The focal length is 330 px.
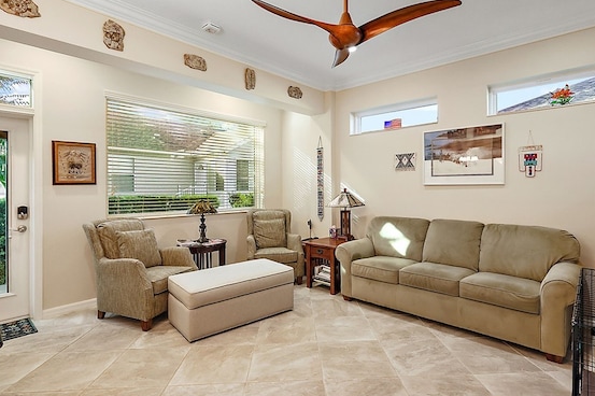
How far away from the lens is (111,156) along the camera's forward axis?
3.99 metres

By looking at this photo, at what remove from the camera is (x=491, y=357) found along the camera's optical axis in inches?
100

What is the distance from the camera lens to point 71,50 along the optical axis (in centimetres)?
277

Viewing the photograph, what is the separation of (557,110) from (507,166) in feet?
2.19

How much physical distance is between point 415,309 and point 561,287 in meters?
1.25

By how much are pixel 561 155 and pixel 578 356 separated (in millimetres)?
2594

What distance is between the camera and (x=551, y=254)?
2889 millimetres

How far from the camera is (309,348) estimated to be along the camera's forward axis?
2767 millimetres

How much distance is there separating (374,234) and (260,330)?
189cm

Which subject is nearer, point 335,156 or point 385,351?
point 385,351

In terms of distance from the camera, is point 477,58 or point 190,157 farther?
point 190,157

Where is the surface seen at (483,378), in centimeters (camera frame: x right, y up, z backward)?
(131, -127, -228)

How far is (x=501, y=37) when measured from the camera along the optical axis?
330cm

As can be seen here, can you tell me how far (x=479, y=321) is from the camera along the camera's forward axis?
2840 mm

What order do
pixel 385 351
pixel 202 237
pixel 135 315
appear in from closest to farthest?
1. pixel 385 351
2. pixel 135 315
3. pixel 202 237

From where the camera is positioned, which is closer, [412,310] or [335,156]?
[412,310]

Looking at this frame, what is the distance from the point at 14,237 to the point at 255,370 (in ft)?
9.54

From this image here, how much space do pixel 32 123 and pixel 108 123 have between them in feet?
2.28

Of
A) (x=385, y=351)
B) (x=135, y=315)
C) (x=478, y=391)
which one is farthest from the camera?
(x=135, y=315)

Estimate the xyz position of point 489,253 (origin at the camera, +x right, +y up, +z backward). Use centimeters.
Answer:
(194, -56, -326)

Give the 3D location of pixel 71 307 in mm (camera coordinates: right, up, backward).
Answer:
(-2448, -1185, -3688)

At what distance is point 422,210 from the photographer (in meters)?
4.05

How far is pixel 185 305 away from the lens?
2.96 m
